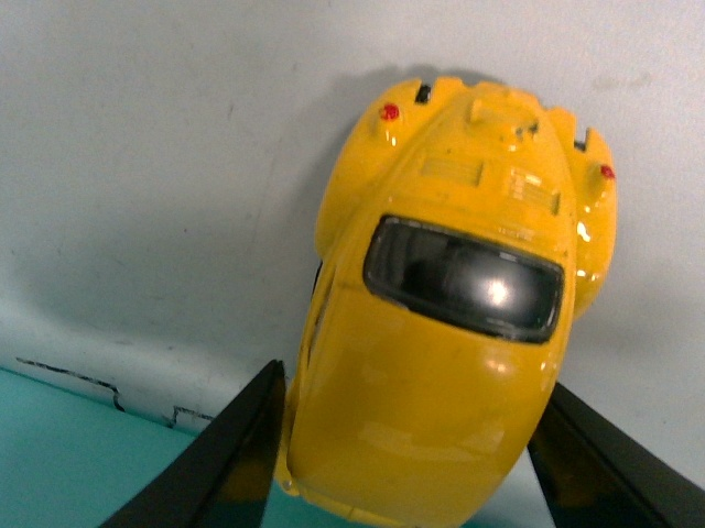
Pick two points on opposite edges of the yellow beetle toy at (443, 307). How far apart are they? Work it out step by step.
Real span: about 4.1 cm
Edge pixels: (319, 269), (566, 346)
Apparent span = sqrt((566 - 319)^2 + (346 - 269)^2) = 259 px
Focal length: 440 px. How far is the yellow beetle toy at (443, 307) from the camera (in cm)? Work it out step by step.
Distance from the camera = focal length * real span / apparent span = 440 * 4.1 / 259 = 7.0 cm
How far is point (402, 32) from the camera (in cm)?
7.2
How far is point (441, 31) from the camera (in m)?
0.07
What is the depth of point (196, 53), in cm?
8.0
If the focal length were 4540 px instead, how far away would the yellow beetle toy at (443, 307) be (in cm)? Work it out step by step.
Distance from the camera = focal length * real span / apparent span = 4540 * 4.1 / 259 = 71.9 cm
